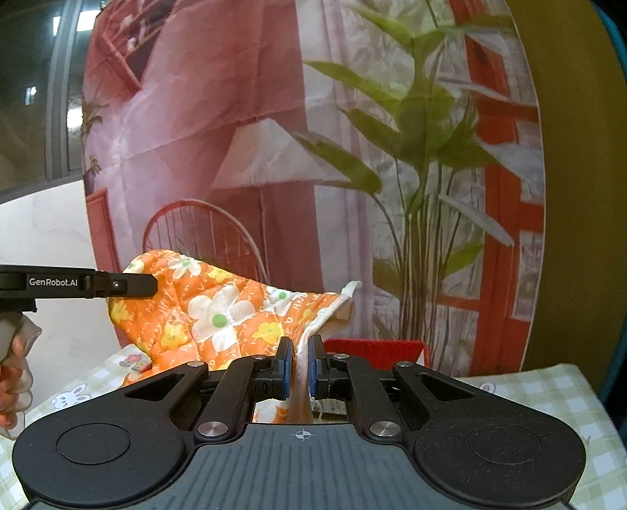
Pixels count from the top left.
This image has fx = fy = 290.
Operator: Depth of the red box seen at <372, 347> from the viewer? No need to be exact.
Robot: 319 mm.
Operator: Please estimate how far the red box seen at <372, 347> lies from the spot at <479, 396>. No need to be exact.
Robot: 262 mm.
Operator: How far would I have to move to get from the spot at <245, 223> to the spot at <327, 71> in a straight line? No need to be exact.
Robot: 327 mm.
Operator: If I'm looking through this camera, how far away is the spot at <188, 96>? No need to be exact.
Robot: 531 mm.
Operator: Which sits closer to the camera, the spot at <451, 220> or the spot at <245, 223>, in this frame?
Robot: The spot at <451, 220>.
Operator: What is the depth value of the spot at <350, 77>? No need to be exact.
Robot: 396 mm.
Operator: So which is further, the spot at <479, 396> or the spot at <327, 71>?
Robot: The spot at <327, 71>.
